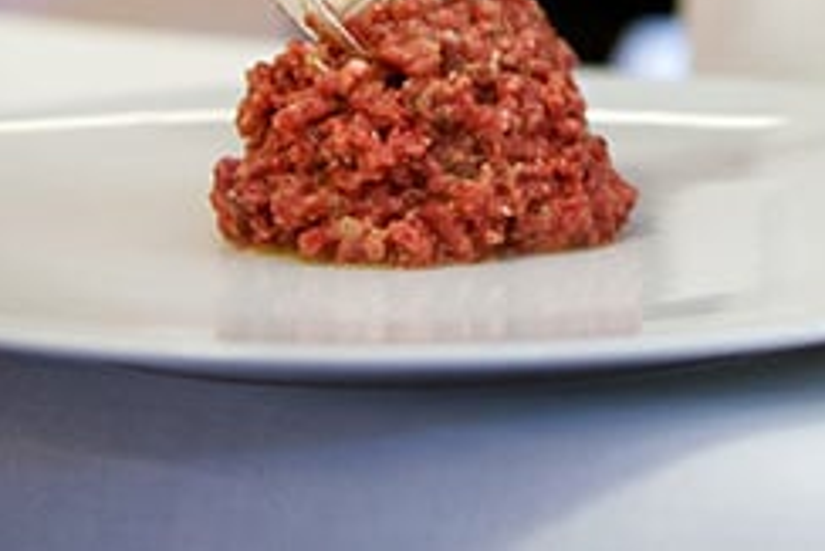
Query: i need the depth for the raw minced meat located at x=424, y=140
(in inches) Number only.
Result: 35.7
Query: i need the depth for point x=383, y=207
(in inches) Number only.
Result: 35.3
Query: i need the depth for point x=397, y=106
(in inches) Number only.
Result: 36.2
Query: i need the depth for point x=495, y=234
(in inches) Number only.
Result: 35.4
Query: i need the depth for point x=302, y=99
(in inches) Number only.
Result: 36.2
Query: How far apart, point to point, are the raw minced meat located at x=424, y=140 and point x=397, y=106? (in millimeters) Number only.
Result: 16
